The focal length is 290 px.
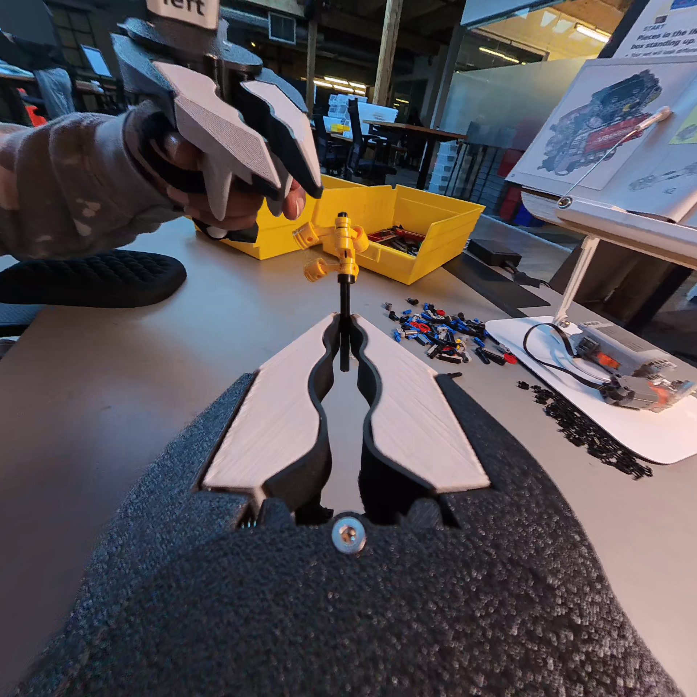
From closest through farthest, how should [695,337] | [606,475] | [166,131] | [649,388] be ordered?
[166,131], [606,475], [649,388], [695,337]

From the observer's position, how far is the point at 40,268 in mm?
338

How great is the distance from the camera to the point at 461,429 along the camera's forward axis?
0.253 ft

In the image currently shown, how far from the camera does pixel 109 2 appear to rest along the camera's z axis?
4.653m

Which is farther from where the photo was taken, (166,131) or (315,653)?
(166,131)

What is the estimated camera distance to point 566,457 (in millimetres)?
243

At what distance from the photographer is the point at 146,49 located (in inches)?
6.00

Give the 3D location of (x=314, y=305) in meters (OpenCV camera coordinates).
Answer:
(-0.045, -0.057, 0.391)

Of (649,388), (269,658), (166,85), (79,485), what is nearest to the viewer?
(269,658)

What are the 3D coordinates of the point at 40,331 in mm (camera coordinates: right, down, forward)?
(-294, -16, 280)

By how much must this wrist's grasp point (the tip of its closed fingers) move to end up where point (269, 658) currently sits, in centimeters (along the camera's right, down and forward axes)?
(-1.1, 5.6, -11.3)

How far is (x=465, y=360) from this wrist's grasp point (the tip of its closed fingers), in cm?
22.3

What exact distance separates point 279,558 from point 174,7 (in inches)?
11.16

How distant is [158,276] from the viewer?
35.6 cm

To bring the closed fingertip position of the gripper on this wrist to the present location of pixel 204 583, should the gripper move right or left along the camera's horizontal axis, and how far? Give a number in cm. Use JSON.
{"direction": "left", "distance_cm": 2.3}

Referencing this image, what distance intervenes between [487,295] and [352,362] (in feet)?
1.035

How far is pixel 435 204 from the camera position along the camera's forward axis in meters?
0.653

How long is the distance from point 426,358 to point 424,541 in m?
0.288

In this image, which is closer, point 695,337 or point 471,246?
point 471,246

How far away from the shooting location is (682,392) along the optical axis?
0.299 meters

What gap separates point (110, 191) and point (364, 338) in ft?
0.919

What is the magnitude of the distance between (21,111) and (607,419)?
5.573 m

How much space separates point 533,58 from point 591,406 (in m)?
5.718

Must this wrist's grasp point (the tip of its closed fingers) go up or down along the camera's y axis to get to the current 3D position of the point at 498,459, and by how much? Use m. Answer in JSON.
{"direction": "down", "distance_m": 0.041}

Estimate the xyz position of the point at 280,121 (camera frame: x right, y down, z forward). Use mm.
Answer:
(-34, -113, 145)

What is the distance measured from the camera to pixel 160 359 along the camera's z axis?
273mm

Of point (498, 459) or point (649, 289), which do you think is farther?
point (649, 289)
